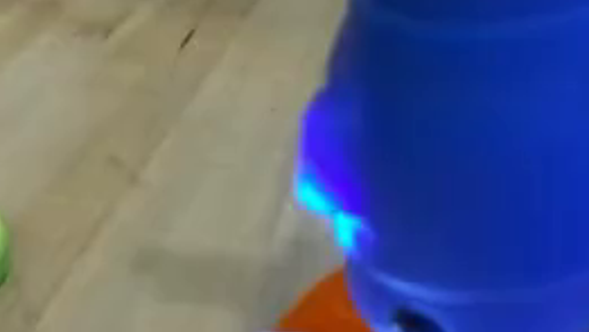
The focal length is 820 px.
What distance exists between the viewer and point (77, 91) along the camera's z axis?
578mm

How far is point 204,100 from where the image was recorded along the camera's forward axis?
0.591 meters

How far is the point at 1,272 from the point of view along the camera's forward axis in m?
0.393

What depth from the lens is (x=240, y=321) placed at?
40.2cm

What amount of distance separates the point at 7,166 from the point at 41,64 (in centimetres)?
14.1

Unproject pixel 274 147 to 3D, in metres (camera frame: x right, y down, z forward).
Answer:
(-0.014, -0.012, 0.550)

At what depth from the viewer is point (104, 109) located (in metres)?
0.561

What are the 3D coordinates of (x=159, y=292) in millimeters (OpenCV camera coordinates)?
(-69, 65, 412)

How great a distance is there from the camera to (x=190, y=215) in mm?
471

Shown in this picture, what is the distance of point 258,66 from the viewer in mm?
651

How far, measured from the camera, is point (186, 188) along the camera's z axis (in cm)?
49.5

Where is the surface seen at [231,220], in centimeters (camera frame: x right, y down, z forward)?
(-3.7, 3.1, 47.3)

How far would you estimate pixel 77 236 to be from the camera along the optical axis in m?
0.439
